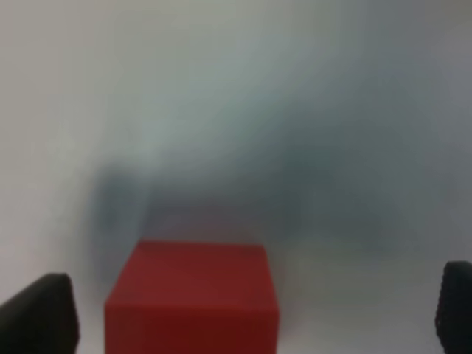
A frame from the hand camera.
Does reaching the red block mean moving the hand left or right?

Easy: left.

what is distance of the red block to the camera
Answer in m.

Looks like 0.103 m.

